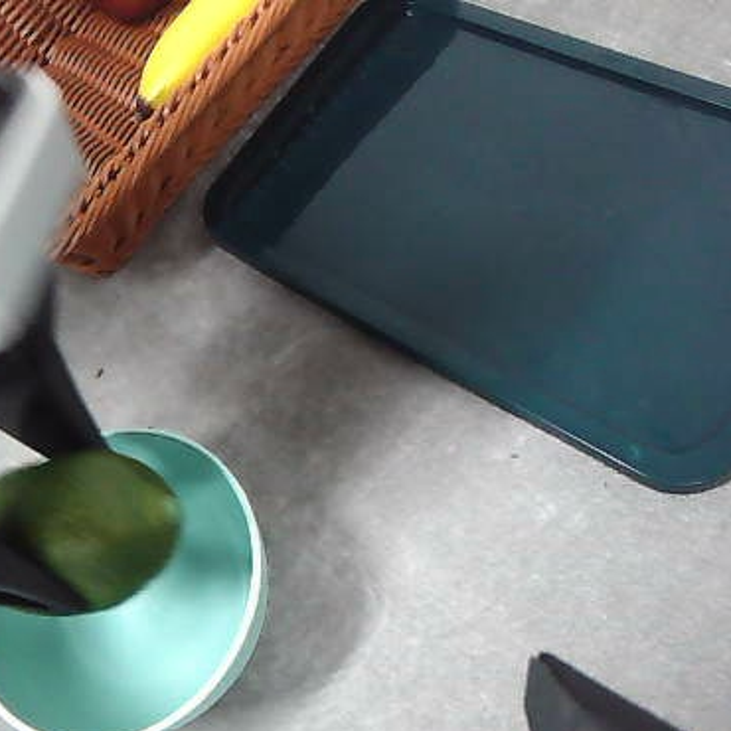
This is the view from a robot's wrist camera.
1. Is the dark flat tray at column 544, row 238 positioned on the right or on the left of the bowl at column 170, row 662, as seen in the image?
A) left
B) right
B
2. Taking the bowl at column 170, row 662 as the starting point, is the dark flat tray at column 544, row 238 up or down in the frame?
A) down
B) up
B
3. So in this frame, is the gripper off to the left or the right of the avocado at column 80, row 522?
A) right
B) left
A
4. Would going 650 mm forward leave the gripper's fingertips short of the dark flat tray at column 544, row 238?
A) No
B) Yes
A
5. Toward the bowl at column 170, row 662 in the image: is the avocado at column 80, row 522 moved up or down?
A) down
B) up
A
